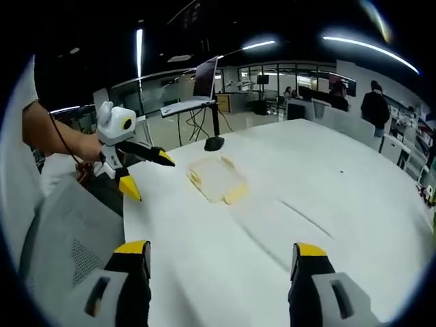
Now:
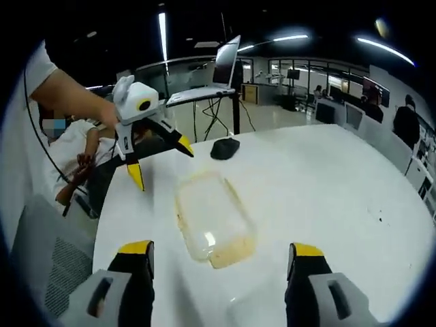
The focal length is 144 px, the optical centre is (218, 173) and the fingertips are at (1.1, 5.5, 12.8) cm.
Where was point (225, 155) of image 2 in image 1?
[215, 147]
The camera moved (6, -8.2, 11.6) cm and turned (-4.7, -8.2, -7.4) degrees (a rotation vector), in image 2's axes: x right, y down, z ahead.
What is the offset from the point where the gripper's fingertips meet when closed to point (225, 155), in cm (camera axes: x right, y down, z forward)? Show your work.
In image 1: (215, 147)
Lens distortion: small
Without the rotation = (215, 147) rotated by (4.7, 8.2, 7.4) degrees = (240, 135)
Disparity in y = 135 - 155 = -20 px
Pixels from centre = 135 - 173 = -38 px
Depth = (focal length * move down - pixels from centre * move ahead) / disparity = (144 * (-8.2) - (-38) * 11.6) / (-20) = (-1180.8 - (-440.8)) / (-20) = -740 / (-20) = 37.0 cm
Right of the camera ~ 1.6 cm
Down from the camera ~ -4.7 cm
Offset = (right, down, depth) - fingertips = (1.6, -4.7, 37.0) - (1.1, 5.5, 12.8) = (0.5, -10.2, 24.2) cm
Between the fingers? no
